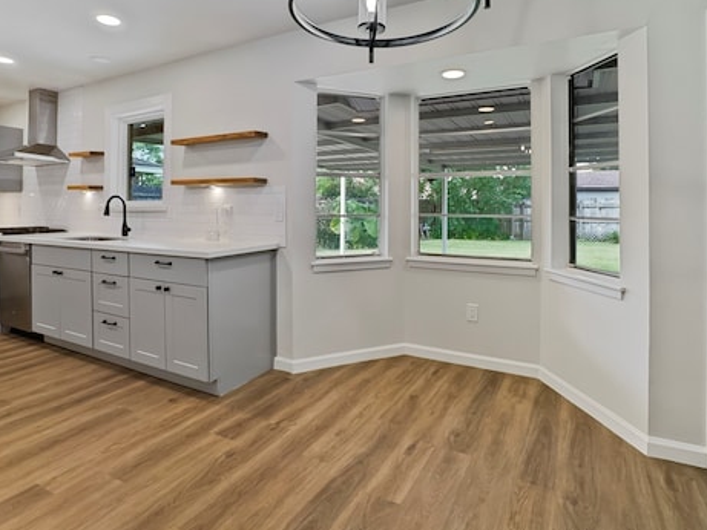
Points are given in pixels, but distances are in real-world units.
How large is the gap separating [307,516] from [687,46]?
106 inches

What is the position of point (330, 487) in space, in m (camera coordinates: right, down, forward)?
(-0.10, 0.96, 1.90)

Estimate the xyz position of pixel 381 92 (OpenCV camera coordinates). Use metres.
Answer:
(0.22, -1.38, 3.35)

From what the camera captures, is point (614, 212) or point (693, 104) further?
point (614, 212)

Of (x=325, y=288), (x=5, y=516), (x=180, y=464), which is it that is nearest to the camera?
(x=5, y=516)

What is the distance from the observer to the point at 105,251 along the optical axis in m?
3.20

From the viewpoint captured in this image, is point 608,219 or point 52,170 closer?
point 608,219

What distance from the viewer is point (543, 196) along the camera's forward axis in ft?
9.92

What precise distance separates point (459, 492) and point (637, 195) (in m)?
1.70

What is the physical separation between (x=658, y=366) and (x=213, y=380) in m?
2.51

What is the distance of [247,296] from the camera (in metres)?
3.02

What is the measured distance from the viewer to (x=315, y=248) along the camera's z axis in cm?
326

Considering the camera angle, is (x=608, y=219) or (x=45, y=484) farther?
(x=608, y=219)

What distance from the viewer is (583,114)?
9.09 ft

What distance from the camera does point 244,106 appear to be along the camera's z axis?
132 inches

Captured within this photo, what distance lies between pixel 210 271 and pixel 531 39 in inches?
91.9

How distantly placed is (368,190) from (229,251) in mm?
1292

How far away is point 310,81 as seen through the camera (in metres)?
3.09

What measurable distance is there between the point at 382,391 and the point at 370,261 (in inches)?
39.6

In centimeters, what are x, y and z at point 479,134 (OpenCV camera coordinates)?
(99, -104, 331)

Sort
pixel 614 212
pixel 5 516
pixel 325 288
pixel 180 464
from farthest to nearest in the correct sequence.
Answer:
1. pixel 325 288
2. pixel 614 212
3. pixel 180 464
4. pixel 5 516

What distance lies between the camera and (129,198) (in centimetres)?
429

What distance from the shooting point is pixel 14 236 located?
3.97 metres
